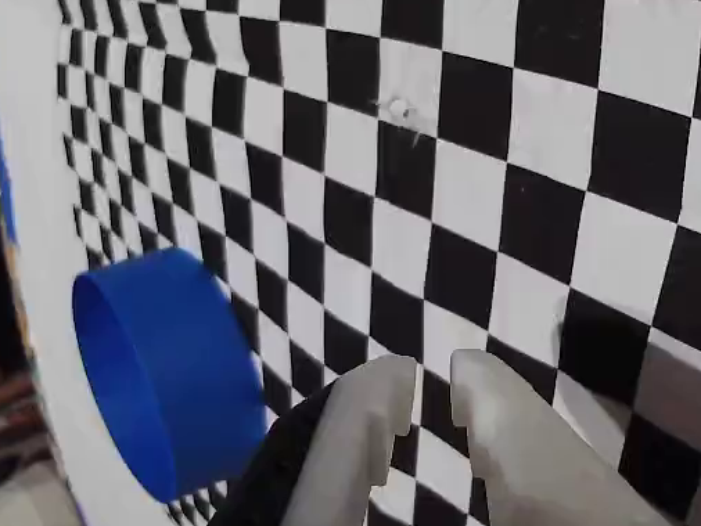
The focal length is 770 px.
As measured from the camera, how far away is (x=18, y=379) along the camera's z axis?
763 mm

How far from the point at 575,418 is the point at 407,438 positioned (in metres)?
0.060

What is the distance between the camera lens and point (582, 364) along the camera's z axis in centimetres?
15.0

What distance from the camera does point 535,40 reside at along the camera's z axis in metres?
0.137

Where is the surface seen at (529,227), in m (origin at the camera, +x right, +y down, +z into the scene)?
(0.036, -0.007, 0.152)

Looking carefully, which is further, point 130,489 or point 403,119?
point 130,489

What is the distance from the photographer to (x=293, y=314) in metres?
0.237

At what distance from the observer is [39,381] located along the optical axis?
2.136 feet

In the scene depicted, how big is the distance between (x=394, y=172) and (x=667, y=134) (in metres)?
0.075

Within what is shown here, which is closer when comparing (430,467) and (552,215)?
(552,215)

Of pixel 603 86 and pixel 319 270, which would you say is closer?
pixel 603 86

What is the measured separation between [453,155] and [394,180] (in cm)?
2.2

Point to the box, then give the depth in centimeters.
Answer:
(186,374), 25.5 centimeters

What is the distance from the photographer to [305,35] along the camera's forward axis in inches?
7.54

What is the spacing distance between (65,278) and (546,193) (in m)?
0.385

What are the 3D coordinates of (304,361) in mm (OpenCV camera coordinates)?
(-15, 31, 239)

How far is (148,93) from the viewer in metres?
0.280

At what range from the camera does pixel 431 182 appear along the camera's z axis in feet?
0.562
